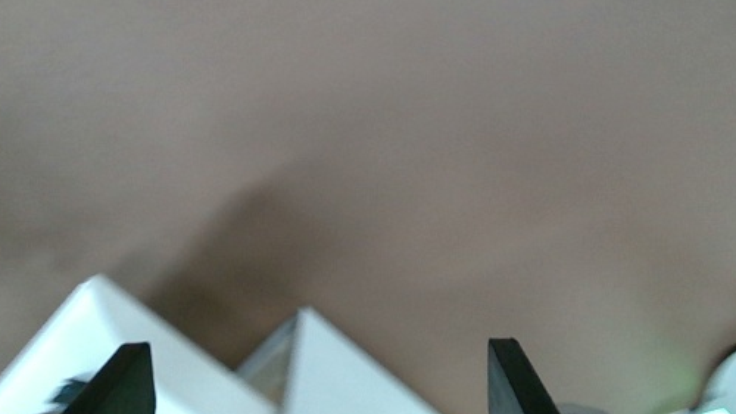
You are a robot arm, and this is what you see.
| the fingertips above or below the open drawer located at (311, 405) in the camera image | Above. |
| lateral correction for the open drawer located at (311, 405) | Left. |
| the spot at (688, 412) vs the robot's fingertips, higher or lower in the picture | Lower. |
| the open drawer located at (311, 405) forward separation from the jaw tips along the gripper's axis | 0.27 metres. |
